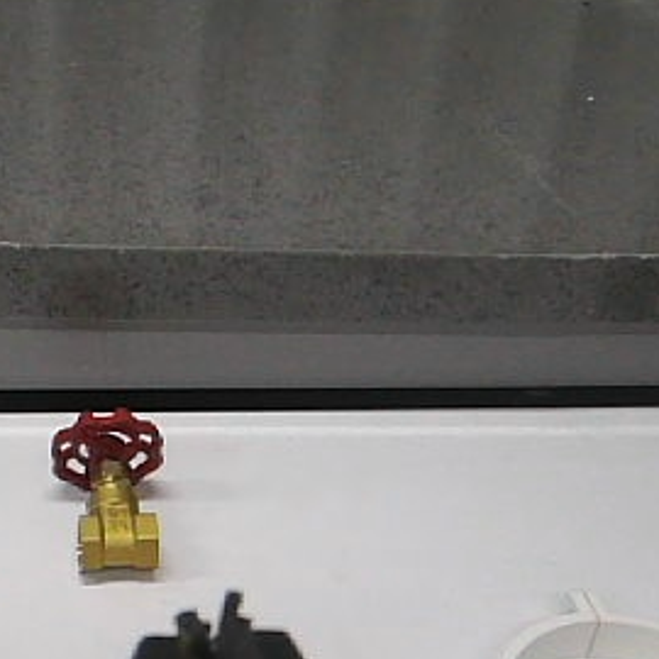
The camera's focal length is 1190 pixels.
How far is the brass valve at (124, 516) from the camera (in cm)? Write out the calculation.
True span: about 3.2 cm
Opposite edges: (84, 516), (157, 516)
Apparent span = 157 - 84 = 73 px
Depth = focal length * true span / apparent span = 1190 * 3.2 / 73 = 52.2 cm
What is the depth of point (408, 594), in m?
0.526
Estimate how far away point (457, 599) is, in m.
0.527
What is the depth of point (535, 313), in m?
0.618
